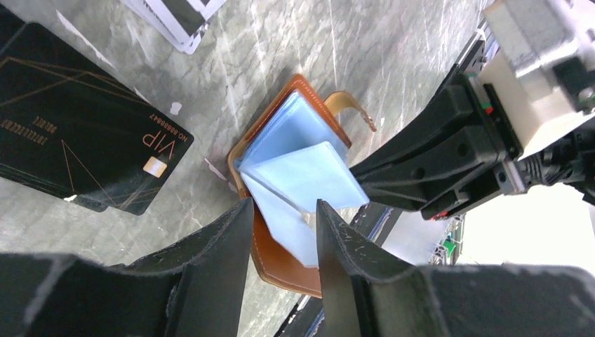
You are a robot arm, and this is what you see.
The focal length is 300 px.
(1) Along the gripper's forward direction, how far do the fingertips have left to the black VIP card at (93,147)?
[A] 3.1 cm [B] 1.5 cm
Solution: [B]
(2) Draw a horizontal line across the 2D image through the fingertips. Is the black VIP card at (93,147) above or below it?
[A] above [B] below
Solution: [A]
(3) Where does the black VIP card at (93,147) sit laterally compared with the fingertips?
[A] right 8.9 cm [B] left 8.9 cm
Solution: [B]
